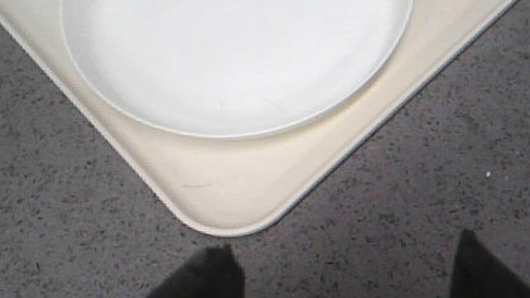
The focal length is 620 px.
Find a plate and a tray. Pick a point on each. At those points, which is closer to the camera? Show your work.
Plate: pixel (234, 4), depth ~ 33.8 cm
Tray: pixel (227, 187), depth ~ 29.5 cm
Compare the depths: 29.5 < 33.8
Closer to the camera: tray
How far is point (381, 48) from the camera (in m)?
0.317
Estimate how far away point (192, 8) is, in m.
0.338
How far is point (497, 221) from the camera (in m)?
0.282
